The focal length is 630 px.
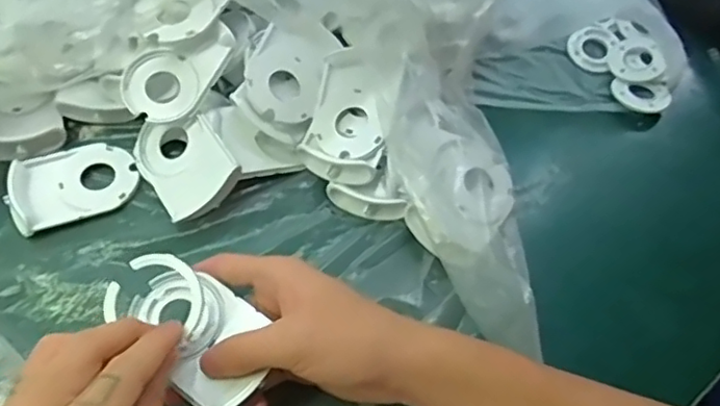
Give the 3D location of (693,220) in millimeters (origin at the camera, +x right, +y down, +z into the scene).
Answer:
(252, 13, 472)

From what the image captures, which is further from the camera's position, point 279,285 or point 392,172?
point 392,172

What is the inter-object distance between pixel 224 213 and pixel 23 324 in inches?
5.47

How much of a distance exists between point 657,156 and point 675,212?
0.151ft

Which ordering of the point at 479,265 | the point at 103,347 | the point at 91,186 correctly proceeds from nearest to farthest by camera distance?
1. the point at 103,347
2. the point at 479,265
3. the point at 91,186

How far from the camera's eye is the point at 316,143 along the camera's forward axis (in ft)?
1.42

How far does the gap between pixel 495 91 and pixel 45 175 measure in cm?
33.8

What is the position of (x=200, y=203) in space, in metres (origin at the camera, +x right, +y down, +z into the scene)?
(-0.105, 0.000, 0.411)

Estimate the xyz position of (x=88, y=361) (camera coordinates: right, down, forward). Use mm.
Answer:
(-120, 70, 278)

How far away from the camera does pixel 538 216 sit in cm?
44.5

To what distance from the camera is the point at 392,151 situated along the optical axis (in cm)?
40.1

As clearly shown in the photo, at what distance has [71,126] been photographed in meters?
0.46

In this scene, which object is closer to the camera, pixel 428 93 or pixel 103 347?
pixel 103 347

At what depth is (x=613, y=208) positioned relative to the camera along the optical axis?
465 millimetres

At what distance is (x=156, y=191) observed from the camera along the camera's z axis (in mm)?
428

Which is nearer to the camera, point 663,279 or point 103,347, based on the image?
point 103,347

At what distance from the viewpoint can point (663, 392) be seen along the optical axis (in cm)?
41.3

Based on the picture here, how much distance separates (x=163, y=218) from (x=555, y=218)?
273 mm

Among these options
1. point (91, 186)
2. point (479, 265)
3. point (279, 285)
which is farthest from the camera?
point (91, 186)

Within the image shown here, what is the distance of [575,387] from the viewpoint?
324mm

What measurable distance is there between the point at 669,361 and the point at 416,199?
20.6 cm

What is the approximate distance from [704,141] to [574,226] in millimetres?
141

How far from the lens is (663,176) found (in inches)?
18.98
